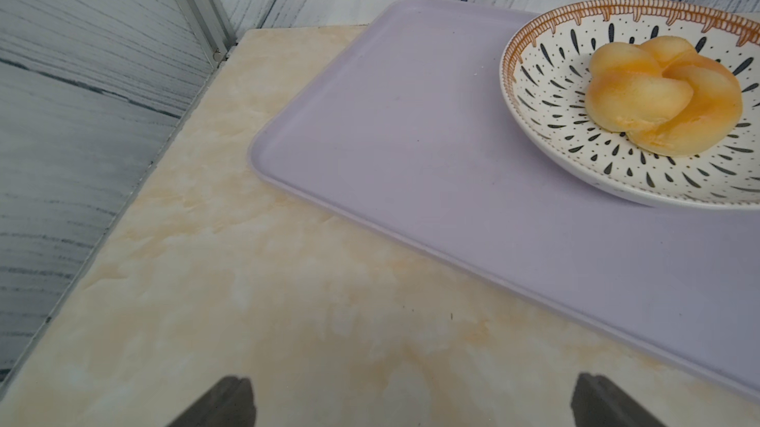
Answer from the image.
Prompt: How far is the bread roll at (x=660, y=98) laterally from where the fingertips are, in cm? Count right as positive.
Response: 15.5

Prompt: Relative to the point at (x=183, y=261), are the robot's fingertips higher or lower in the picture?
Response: lower

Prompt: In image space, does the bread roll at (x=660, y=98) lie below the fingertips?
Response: no

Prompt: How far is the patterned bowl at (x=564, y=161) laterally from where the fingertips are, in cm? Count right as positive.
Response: 9.1

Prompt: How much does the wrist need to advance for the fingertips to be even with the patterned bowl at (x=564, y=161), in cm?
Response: 11.5

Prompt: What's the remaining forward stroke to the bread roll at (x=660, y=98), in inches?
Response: 5.7

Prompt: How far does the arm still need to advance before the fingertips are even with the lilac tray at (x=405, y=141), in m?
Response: 0.173

